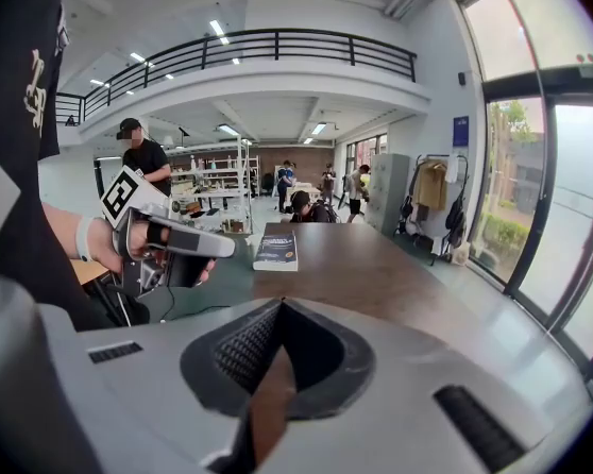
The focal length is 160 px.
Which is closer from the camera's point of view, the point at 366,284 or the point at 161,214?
the point at 161,214

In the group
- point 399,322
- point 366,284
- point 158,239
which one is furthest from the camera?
point 366,284

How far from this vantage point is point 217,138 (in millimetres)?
5091

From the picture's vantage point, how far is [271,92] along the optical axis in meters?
2.032

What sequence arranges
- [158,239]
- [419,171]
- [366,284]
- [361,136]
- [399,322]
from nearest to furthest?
[158,239]
[399,322]
[366,284]
[419,171]
[361,136]

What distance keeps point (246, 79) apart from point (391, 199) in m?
3.629

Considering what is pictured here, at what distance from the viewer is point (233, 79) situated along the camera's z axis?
72.32 inches

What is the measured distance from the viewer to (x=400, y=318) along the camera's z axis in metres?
0.458

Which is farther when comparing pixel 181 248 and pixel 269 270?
pixel 269 270

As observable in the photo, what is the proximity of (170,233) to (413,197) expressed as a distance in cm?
319.4

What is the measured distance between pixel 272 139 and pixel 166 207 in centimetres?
590.1

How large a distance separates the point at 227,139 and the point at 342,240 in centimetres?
637.4

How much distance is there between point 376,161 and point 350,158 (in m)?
1.977

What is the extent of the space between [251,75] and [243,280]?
315.1cm

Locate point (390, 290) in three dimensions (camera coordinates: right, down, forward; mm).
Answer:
(367, 211, 579)

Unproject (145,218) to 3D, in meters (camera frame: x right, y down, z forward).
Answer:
(-0.178, -0.019, 0.142)

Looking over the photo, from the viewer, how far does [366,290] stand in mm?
583

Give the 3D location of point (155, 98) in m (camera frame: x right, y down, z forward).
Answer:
(-2.765, -2.756, 1.823)

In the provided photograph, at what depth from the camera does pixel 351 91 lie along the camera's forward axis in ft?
6.511

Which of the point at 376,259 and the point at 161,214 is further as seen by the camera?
the point at 376,259

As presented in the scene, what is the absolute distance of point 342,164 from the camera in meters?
5.350

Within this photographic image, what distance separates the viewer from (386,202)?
10.700 ft

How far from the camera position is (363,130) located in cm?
441.2
